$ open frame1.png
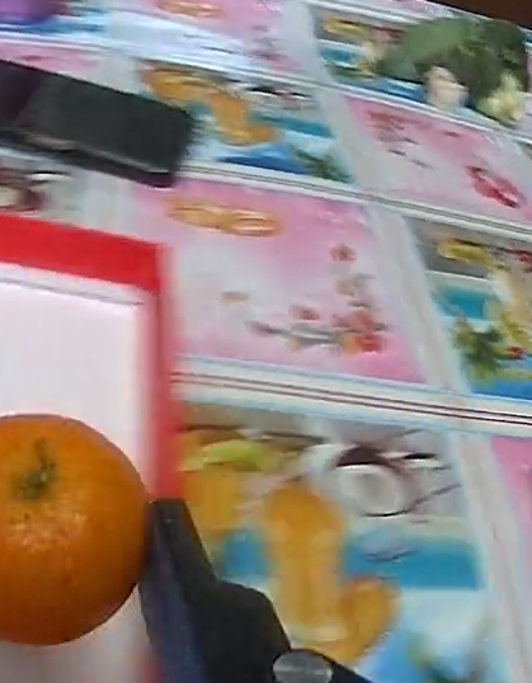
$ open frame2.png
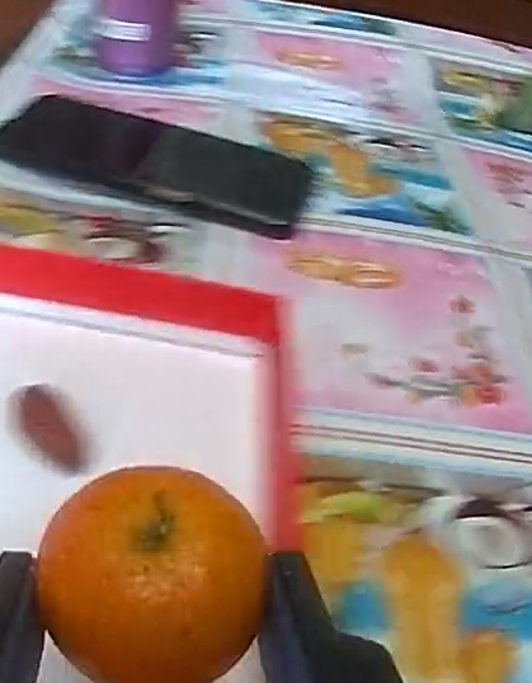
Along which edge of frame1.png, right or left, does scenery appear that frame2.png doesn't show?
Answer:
Right.
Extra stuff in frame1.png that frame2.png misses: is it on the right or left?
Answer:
Right.
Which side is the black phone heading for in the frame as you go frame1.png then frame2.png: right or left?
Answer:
Right.
